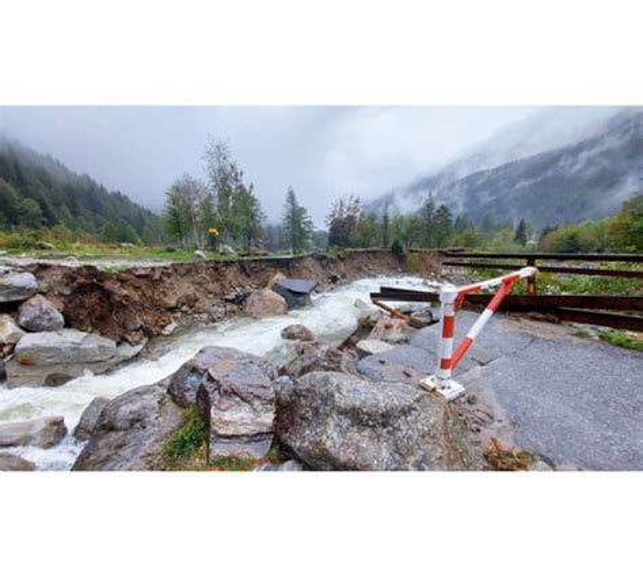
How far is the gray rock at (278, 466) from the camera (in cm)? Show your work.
Edges: (254, 467), (303, 467)
Real size: about 35.5 cm
Apparent size = 303 - 254 = 49 px
Focal length: about 260 px
Depth = focal length * real size / apparent size = 260 * 35.5 / 49 = 188.4 cm
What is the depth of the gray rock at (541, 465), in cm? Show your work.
Edges: (529, 468), (553, 469)
Real size: about 16.6 cm
Apparent size = sqrt((553 - 529)^2 + (469 - 468)^2) = 24 px
Depth = focal length * real size / apparent size = 260 * 16.6 / 24 = 179.8 cm
